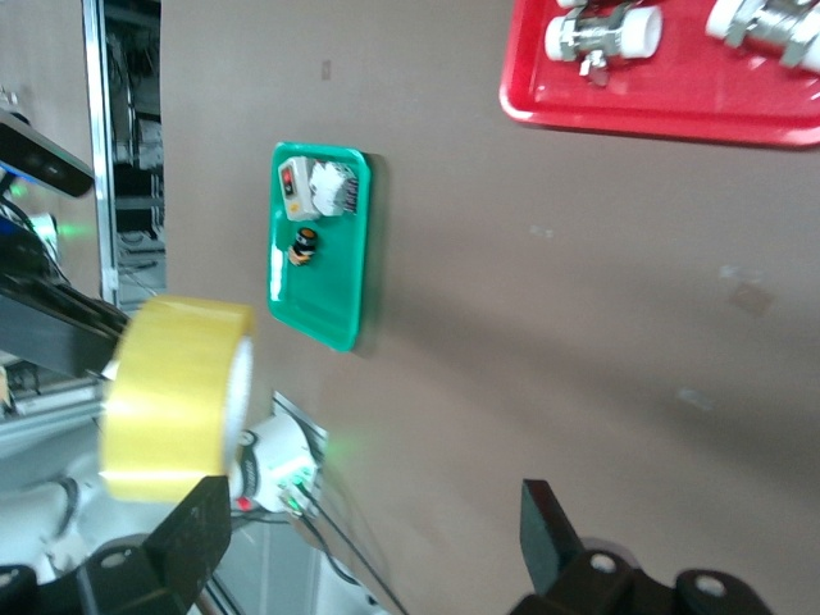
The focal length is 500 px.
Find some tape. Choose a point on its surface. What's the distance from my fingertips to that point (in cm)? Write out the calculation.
Where the fingertips would meet: at (380, 490), depth ~ 16.4 cm
Tape: at (181, 390), depth ~ 22.4 cm
Forward = object depth - fingertip depth = 22.4 - 16.4 = 6.0 cm
Right of the fingertips ~ -9.4 cm
Down from the fingertips ~ -2.3 cm
Distance = sqrt(forward**2 + right**2 + down**2) = sqrt(6.0**2 + (-9.4)**2 + (-2.3)**2) = 11.4 cm
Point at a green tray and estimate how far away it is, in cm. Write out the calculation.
Pixel: (314, 297)
Edges: (311, 336), (322, 145)
Size in the image = sqrt((322 - 311)**2 + (336 - 145)**2) = 191 px
Actual size ~ 33.4 cm
Distance = focal length * actual size / size in the image = 500 * 33.4 / 191 = 87.4 cm
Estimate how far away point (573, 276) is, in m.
0.572
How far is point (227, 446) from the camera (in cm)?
24.1
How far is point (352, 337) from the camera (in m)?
0.840
